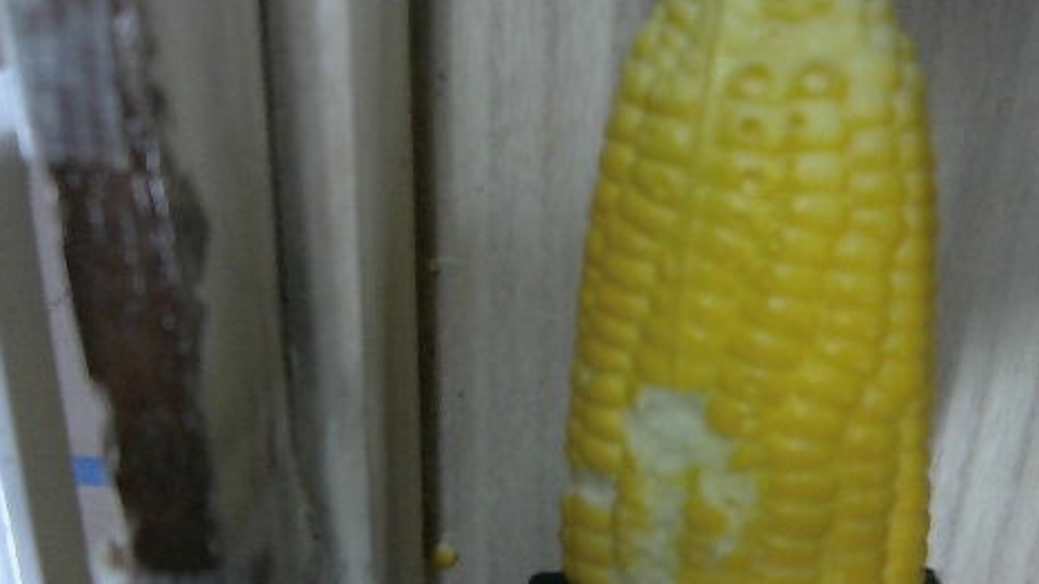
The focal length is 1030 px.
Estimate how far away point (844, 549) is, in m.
0.123
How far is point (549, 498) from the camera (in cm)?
19.9
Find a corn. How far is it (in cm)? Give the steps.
Location: (749, 416)
Opposite edges: (584, 268), (931, 278)
Size in the image = sqrt((931 - 584)**2 + (278 - 268)**2) = 347 px
Physical size ~ 4.1 cm
Depth = focal length * physical size / size in the image = 1030 * 4.1 / 347 = 12.2 cm
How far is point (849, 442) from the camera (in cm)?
11.9
